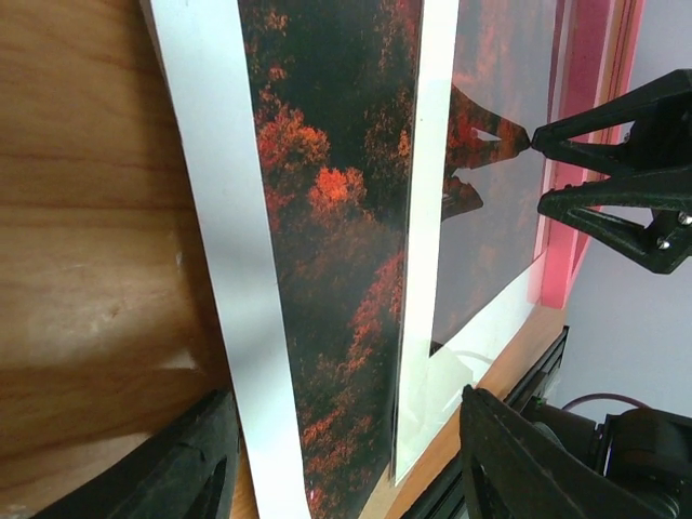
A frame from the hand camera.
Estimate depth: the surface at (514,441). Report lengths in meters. 0.067m from the camera.
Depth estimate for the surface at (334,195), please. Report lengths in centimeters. The camera is 10.9cm from the surface at (334,195).
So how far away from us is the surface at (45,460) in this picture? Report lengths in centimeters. It's 6.8cm away.
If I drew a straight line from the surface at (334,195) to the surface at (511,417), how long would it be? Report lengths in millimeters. Best guess: 65mm.
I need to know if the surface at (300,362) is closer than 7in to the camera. yes
